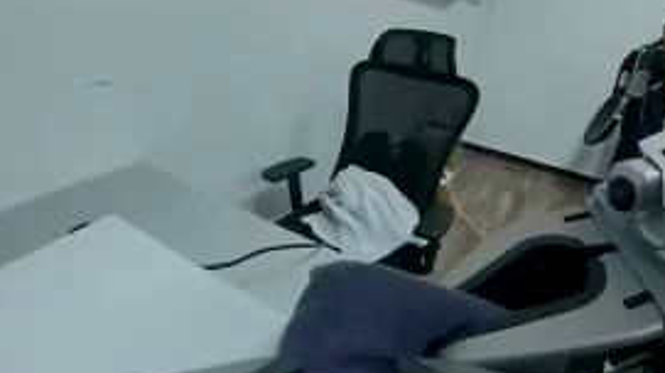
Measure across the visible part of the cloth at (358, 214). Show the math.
Physical span ≈ 34.7 cm
Opposite edges: (328, 184), (394, 249)
Apparent span = √((394 - 328)² + (249 - 184)²) = 93 px
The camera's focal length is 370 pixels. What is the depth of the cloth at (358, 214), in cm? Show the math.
Distance = focal length · physical span / apparent span = 370 · 34.7 / 93 = 138.1 cm
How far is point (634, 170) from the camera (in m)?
0.15
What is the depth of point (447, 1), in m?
2.59
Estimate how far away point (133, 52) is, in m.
0.84
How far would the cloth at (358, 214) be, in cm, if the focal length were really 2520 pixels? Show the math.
Distance = focal length · physical span / apparent span = 2520 · 34.7 / 93 = 940.3 cm
